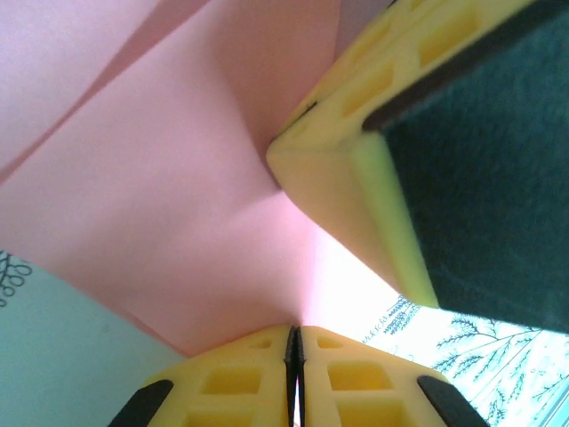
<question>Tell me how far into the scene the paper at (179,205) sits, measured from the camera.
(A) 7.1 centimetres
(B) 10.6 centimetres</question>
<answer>(A)</answer>
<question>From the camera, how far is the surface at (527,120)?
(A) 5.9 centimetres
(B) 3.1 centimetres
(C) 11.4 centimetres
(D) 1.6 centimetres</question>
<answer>(B)</answer>
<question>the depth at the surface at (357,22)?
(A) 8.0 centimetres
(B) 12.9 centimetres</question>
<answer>(A)</answer>
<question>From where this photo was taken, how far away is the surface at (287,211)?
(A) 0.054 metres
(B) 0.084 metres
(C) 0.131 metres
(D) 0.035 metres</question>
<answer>(B)</answer>
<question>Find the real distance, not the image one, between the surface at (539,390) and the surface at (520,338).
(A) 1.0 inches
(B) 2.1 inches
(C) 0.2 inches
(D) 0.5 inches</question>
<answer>(B)</answer>
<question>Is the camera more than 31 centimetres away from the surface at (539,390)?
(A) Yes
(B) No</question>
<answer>(B)</answer>
